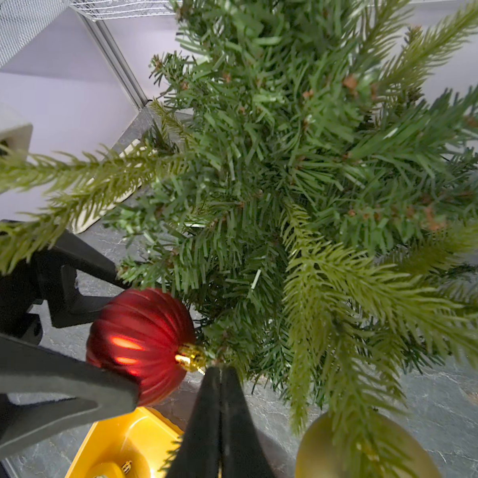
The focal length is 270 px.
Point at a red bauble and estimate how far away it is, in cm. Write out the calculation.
Pixel: (141, 331)
Edge pixels: (104, 307), (185, 374)
Size in pixels = √((185 − 104)² + (374 − 307)²) = 105 px
Physical size ≈ 5.2 cm
Depth = focal length × physical size / size in pixels = 270 × 5.2 / 105 = 13.4 cm
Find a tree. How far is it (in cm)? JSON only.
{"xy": [322, 200], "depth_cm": 14.6}
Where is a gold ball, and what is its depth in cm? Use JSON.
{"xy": [319, 460], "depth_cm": 10.9}
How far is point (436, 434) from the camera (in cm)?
29.2
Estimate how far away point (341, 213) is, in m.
0.132
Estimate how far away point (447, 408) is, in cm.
29.8
